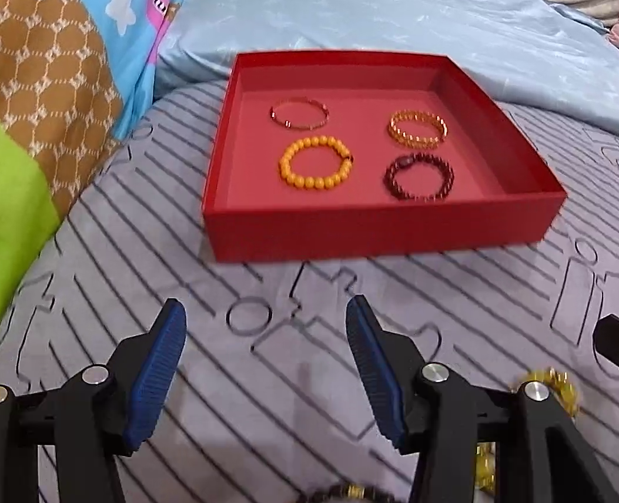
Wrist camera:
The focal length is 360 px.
(1) Say the depth of pixel (246,388). I need it in mm. Answer in a sentence.
Solution: Pixel (246,388) appears at a camera distance of 176mm.
(2) Tell which is farther away: pixel (505,153) or pixel (456,363). Answer in a sentence.
Solution: As for pixel (505,153) and pixel (456,363), the farther away is pixel (505,153).
(3) Which of pixel (164,378) and pixel (517,151) is the camera farther from? Answer in a sentence.
Solution: Between pixel (164,378) and pixel (517,151), the more distant from the lens is pixel (517,151).
(4) Camera distance of pixel (364,189)? I need it in mm. Answer in a sentence.
Solution: As far as I can tell, pixel (364,189) is 272mm from the camera.
(5) Would you say pixel (129,198) sits under 400mm away from the camera? (yes/no)
Solution: Yes
(6) Please estimate how far pixel (456,363) lies from pixel (164,378). I need it in mm. Answer in a sentence.
Solution: The real-world distance between pixel (456,363) and pixel (164,378) is approximately 157mm.
